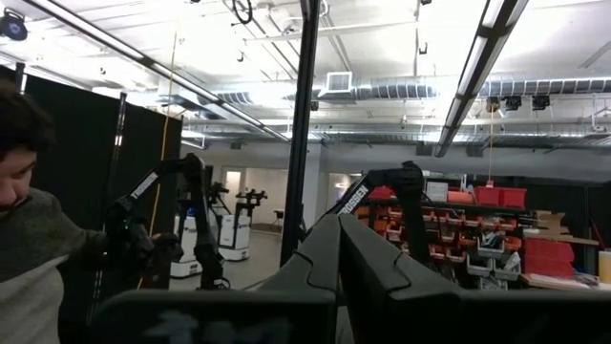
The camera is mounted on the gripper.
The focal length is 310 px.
Q: Tell me the distance from the viewpoint to point <348, 124>. Round it. Reply in plain English.
A: It's roughly 16 feet from the lens.
Q: Tell me the distance from the viewpoint to point <516, 48>. Round it. Reply in plain English.
A: It's roughly 10 feet from the lens.
Q: Tell me the distance from the viewpoint to point <298, 151>. Round it. Reply in plain English.
A: It's roughly 3 feet from the lens.
Q: Tell me the distance from the viewpoint to point <542, 267>. Round it. Reply in plain English.
A: It's roughly 6 feet from the lens.
Q: Tell me the distance from the viewpoint to point <437, 76>. Round it. Reply in plain English.
A: It's roughly 11 feet from the lens.
Q: Tell me the distance from the viewpoint to point <276, 47>. Round it. Reply in plain English.
A: It's roughly 11 feet from the lens.
